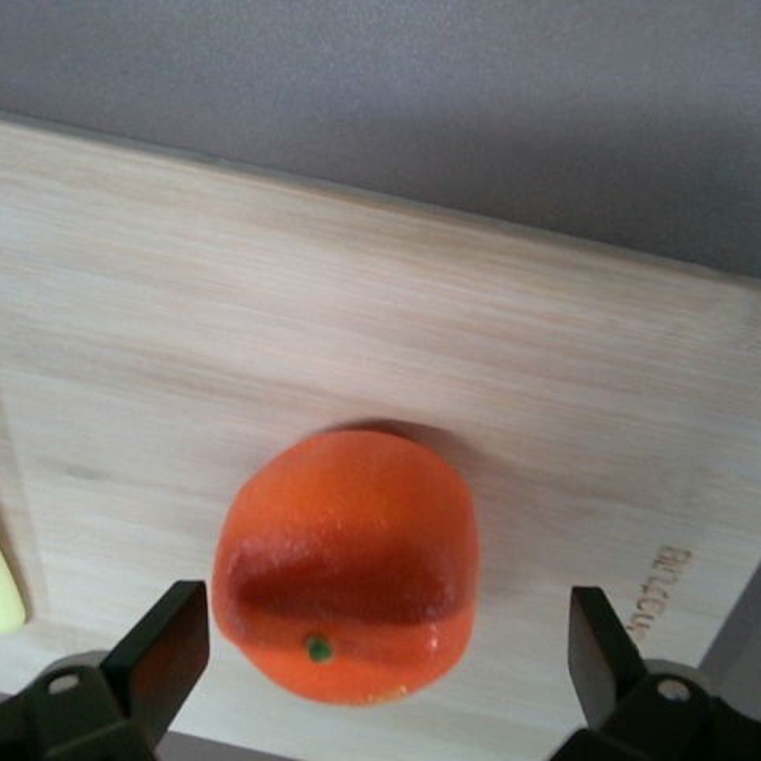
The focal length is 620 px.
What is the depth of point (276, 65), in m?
0.155
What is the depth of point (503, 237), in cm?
15.8
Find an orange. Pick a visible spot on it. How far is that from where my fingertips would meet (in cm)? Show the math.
Where the fingertips would meet: at (389, 619), depth ≈ 16.4 cm
Orange: at (347, 565), depth ≈ 14.5 cm
Ahead = object depth − fingertip depth = 14.5 − 16.4 = -1.9 cm
Right of the fingertips ≈ -0.9 cm
Down from the fingertips ≈ -2.0 cm
Straight-line distance = √(ahead² + right² + down²) = √((-1.9)² + (-0.9)² + (-2.0)²) = 2.9 cm
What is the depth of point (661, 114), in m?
0.152
